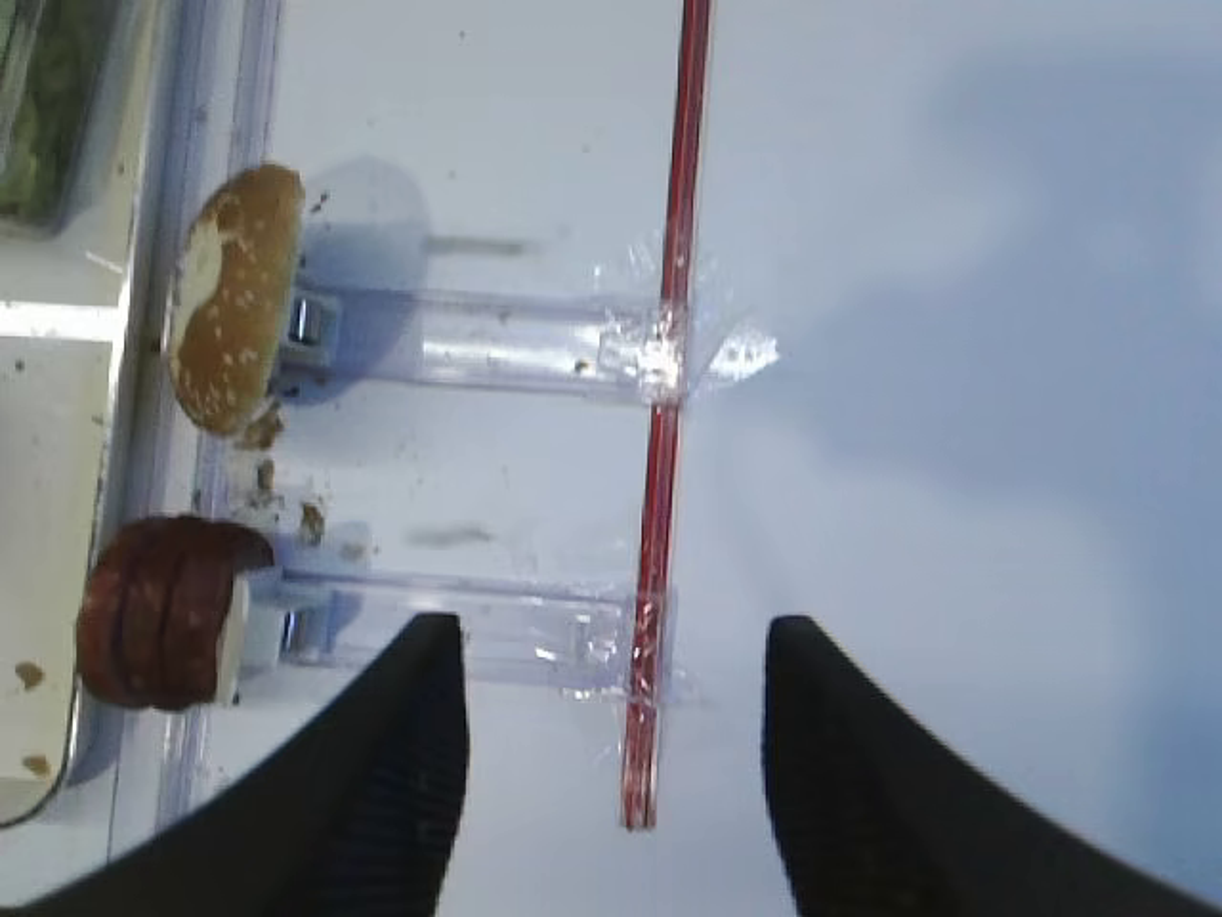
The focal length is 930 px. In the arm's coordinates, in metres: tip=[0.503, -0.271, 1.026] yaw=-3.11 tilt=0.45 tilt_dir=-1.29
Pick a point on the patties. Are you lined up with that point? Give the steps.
Patties: at (163, 610)
Where the gripper would land: (680, 555)
Offset right in the image ≈ -0.154 m
Offset up in the image ≈ -0.013 m
Image right, in the arm's axes = (cos(yaw), sin(yaw)) = (cos(-3.11), sin(-3.11)) = (-1.000, -0.032)
Image up, in the arm's axes = (-sin(yaw), cos(yaw)) = (0.032, -1.000)
Move = offset right · image right + offset up · image up = -0.154 · (-1.000, -0.032) + (-0.013) · (0.032, -1.000) = (0.154, 0.018) m
Goal = tip + move = (0.503, -0.271) + (0.154, 0.018) = (0.657, -0.253) m
Length of the move = √(0.154² + 0.018²) = 0.155 m
Lined up (within 0.02 m)? 0.155 ≥ 0.02, so no
